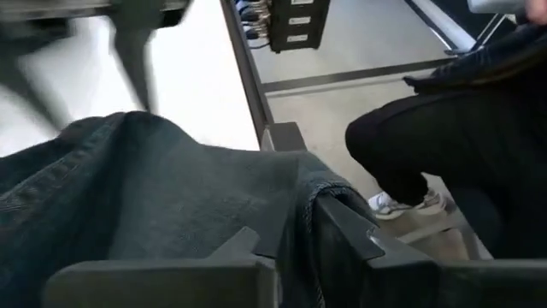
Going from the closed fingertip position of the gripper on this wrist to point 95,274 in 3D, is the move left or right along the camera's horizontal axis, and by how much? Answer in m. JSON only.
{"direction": "left", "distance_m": 0.033}

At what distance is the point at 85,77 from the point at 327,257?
35.2 centimetres

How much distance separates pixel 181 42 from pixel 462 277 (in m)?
0.394

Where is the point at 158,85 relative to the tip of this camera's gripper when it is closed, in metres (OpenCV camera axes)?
(-0.145, -0.100, 0.208)

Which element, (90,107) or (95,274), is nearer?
(95,274)

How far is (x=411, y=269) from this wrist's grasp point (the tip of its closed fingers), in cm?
7.1

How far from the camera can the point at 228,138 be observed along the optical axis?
28.5 cm

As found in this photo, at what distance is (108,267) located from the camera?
3.5 cm

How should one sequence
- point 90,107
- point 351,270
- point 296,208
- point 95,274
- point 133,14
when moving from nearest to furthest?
1. point 95,274
2. point 351,270
3. point 296,208
4. point 133,14
5. point 90,107

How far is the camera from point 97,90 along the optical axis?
0.305 m

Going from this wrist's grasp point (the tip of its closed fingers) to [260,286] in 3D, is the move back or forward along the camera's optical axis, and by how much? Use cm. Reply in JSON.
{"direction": "back", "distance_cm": 7.4}

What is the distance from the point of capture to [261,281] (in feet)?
0.115

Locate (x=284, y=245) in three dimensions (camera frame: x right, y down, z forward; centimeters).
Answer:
(0.2, 2.2, 6.6)

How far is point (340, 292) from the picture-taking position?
70 mm

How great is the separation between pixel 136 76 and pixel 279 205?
0.516 feet

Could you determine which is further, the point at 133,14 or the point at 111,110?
the point at 111,110

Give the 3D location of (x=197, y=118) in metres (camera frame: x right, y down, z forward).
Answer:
(-0.083, -0.040, 0.296)

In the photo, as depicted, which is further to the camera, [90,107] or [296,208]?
[90,107]

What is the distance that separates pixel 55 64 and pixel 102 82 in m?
0.069

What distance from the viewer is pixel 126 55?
187mm

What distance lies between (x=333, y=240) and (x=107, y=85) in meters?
0.329

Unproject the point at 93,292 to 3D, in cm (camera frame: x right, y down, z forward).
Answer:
(-2.4, 1.8, 3.6)

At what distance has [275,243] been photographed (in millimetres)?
65

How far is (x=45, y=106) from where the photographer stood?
0.159 meters

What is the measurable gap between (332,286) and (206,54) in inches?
13.33

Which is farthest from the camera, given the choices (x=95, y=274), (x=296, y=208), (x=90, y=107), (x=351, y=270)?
(x=90, y=107)

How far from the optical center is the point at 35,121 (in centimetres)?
27.4
